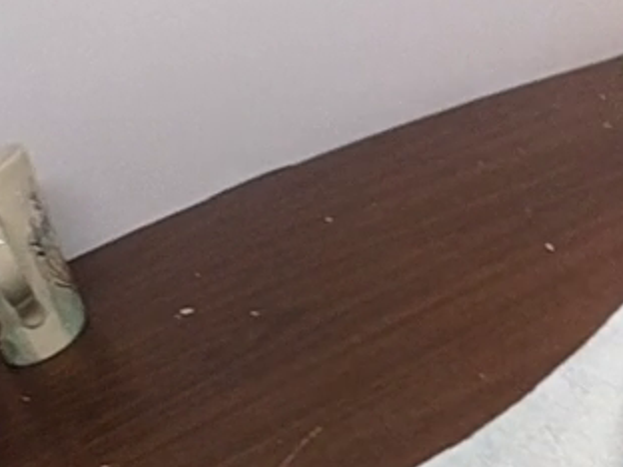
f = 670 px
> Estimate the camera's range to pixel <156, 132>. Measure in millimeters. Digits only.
592
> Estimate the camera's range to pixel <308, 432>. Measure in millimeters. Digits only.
331
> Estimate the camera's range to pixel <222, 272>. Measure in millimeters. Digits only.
500
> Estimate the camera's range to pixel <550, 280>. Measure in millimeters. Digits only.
395
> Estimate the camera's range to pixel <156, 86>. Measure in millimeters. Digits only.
577
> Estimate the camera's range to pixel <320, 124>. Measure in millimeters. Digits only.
654
